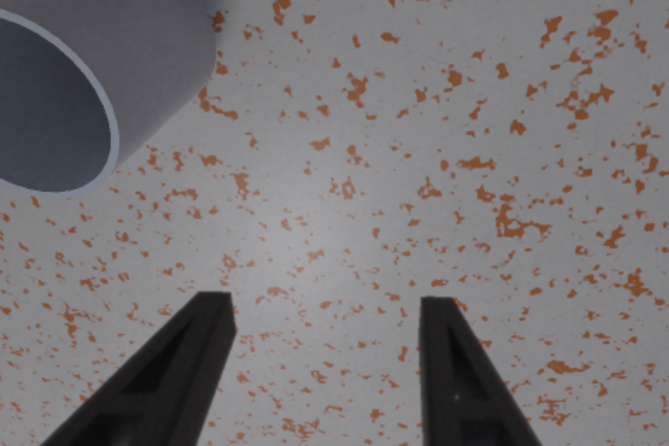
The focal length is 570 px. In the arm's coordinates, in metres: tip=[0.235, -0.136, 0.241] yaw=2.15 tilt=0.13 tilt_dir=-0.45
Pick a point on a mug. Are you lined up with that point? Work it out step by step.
Mug: pixel (43, 94)
Spot straight below the gripper: (418, 16)
Error right in the picture ≈ -0.163 m
Error up in the picture ≈ -0.035 m
Picture right, in the arm's axes = (cos(yaw), sin(yaw)) = (cos(2.15), sin(2.15)) = (-0.547, 0.837)
Picture up, in the arm's axes = (-sin(yaw), cos(yaw)) = (-0.837, -0.547)
Move = error right × picture right + error up × picture up = -0.163 × (-0.547, 0.837) + (-0.035) × (-0.837, -0.547) = (0.118, -0.117) m
New position = tip + move = (0.235, -0.136) + (0.118, -0.117) = (0.353, -0.253) m
Distance to move = √(0.118² + (-0.117)²) = 0.166 m
Lined up (within 0.02 m)? 0.166 ≥ 0.02, so no
